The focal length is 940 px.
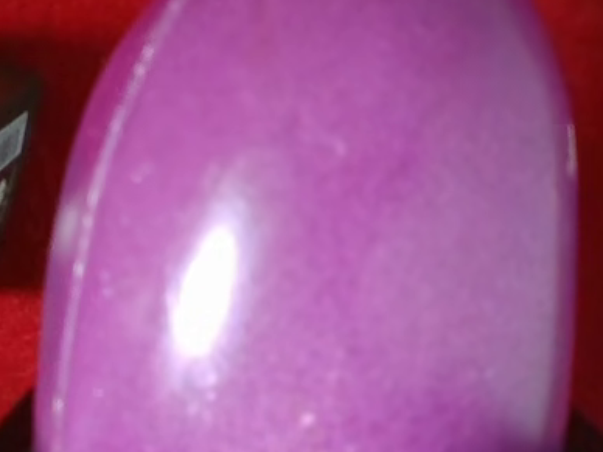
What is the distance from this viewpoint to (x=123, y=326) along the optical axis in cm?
7.2

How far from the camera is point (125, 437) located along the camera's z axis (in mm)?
72

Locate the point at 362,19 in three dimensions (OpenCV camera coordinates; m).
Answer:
(0.005, -0.015, 0.070)

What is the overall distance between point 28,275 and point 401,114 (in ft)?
0.643

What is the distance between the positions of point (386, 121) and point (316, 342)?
0.67 inches

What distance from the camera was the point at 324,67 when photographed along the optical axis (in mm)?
69

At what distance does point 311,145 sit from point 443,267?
0.044 feet

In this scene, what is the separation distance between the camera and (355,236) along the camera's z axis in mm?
69

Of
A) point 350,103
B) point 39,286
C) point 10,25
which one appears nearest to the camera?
point 350,103

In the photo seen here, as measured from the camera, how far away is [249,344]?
0.069 metres

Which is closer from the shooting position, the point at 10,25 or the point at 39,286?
the point at 10,25

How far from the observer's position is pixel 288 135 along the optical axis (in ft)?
0.227

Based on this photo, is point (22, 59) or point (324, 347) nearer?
point (324, 347)

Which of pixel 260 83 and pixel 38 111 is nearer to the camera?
pixel 260 83

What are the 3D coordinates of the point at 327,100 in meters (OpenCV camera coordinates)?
(0.002, -0.009, 0.069)

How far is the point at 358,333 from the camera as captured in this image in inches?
2.76

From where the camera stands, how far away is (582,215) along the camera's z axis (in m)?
0.246

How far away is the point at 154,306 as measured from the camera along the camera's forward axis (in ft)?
0.232

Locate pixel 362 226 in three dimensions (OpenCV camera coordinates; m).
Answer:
(0.004, 0.000, 0.069)

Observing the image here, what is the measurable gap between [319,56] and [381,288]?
0.018 m

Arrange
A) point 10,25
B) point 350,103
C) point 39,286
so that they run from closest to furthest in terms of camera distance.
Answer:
point 350,103, point 10,25, point 39,286

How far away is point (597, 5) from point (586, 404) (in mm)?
106
